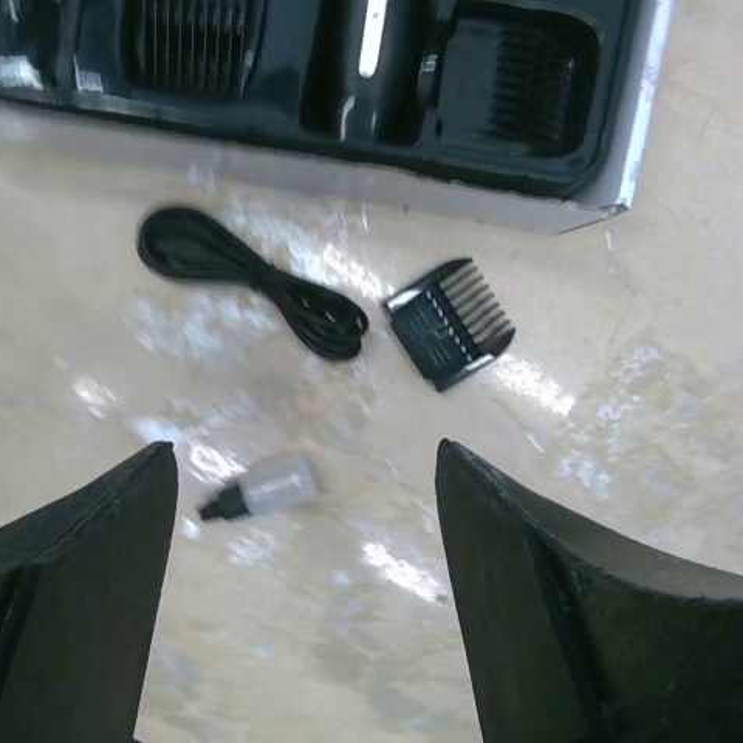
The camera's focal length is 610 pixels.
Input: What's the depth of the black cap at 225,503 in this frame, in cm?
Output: 28.3 cm
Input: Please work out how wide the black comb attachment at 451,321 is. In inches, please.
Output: 1.9 in
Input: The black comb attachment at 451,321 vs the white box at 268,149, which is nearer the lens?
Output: The white box
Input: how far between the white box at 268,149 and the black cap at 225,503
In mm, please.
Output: 156 mm
